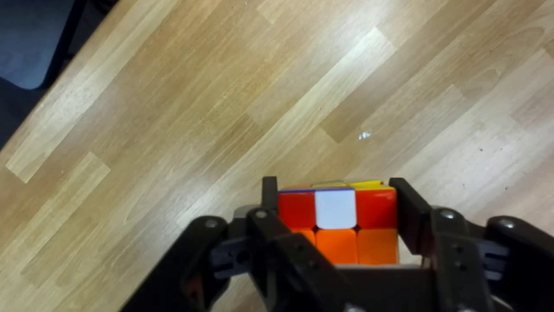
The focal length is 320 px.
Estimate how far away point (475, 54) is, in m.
0.26
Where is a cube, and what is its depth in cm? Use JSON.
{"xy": [335, 199], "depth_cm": 14.4}
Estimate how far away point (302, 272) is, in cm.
8.4
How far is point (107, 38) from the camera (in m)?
0.27
